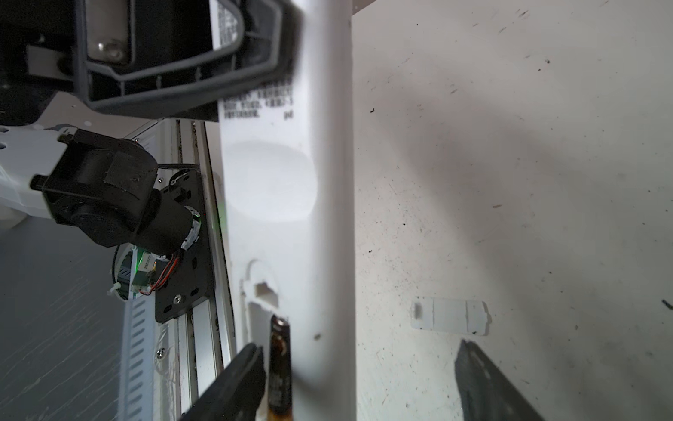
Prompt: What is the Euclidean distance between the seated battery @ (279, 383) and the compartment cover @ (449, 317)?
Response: 18.6 cm

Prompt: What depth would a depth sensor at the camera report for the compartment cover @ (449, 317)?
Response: 24.1 cm

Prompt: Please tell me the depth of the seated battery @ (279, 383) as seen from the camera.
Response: 9.7 cm

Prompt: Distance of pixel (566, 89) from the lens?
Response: 28.7 cm

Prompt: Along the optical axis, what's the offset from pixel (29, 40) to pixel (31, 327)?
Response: 33.3 cm

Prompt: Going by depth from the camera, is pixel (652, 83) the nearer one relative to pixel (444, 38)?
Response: yes

